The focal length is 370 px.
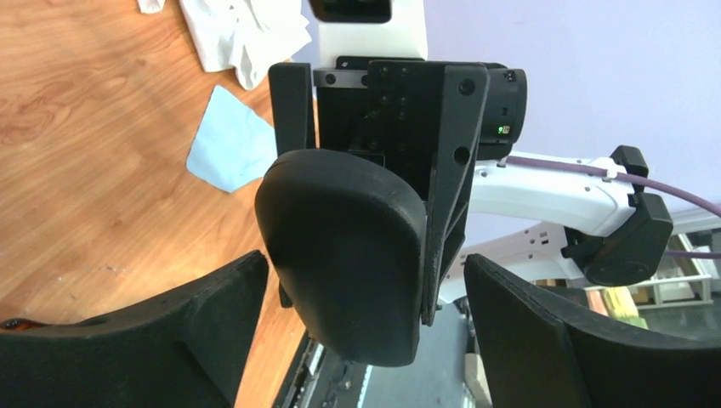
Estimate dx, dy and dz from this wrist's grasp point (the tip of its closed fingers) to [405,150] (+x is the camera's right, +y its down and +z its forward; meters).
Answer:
(0.022, -0.051, 0.062)

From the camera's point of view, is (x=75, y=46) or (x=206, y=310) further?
(x=75, y=46)

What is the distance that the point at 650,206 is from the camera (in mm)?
319

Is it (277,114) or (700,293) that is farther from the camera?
(700,293)

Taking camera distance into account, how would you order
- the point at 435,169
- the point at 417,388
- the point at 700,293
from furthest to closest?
1. the point at 700,293
2. the point at 417,388
3. the point at 435,169

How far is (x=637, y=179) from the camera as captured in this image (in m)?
0.340

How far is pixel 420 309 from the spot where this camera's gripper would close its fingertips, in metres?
0.039

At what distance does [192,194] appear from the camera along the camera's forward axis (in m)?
0.408

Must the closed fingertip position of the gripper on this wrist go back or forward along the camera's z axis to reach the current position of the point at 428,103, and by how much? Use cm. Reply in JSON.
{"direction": "forward", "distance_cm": 4.4}

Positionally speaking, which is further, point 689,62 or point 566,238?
point 689,62

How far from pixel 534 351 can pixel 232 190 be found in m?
0.427

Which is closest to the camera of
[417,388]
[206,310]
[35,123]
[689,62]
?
[206,310]

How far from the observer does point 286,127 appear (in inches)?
7.49

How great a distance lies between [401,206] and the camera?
4.46 inches

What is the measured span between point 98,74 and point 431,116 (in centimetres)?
34.5

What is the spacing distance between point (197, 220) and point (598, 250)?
1.389 ft

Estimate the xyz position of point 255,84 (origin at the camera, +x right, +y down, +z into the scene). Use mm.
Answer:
(-157, -174, 515)

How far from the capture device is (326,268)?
128 mm

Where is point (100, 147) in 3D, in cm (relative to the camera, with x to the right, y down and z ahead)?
(-24.9, -5.6, 33.9)

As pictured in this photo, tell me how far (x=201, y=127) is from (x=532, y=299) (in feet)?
1.439

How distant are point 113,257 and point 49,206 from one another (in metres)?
0.063

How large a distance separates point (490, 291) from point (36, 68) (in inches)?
15.93

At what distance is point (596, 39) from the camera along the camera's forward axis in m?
0.559

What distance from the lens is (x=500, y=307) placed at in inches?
4.26

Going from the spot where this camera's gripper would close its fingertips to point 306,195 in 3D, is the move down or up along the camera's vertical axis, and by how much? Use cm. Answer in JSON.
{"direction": "up", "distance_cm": 2.2}

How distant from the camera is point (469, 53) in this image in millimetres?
624

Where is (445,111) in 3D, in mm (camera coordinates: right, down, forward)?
(37, -46, 176)
